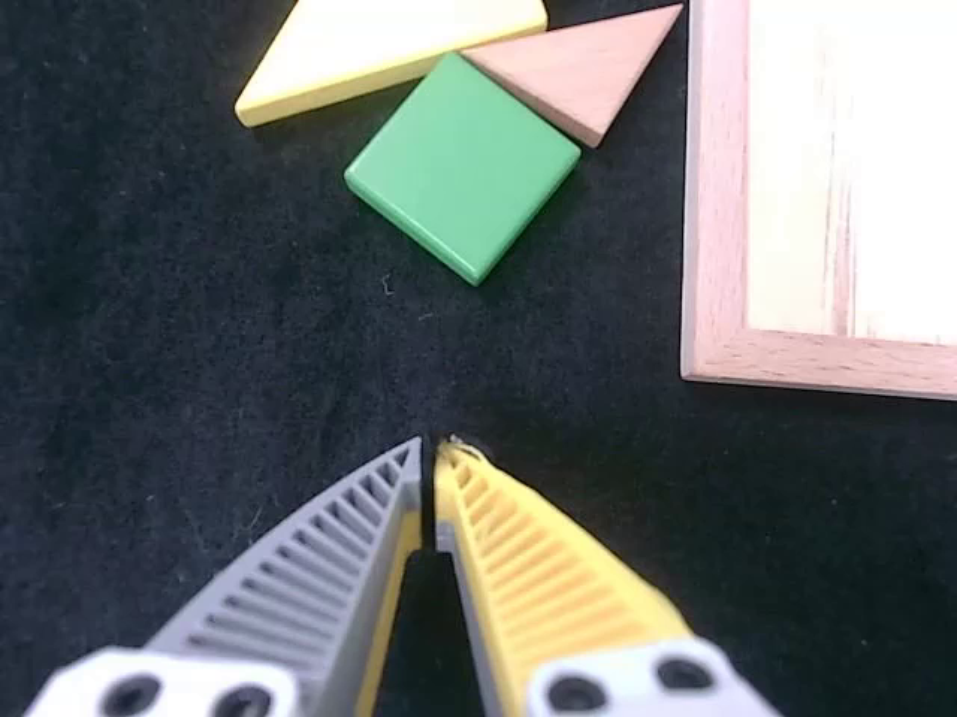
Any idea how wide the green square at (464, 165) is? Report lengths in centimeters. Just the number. 3.5
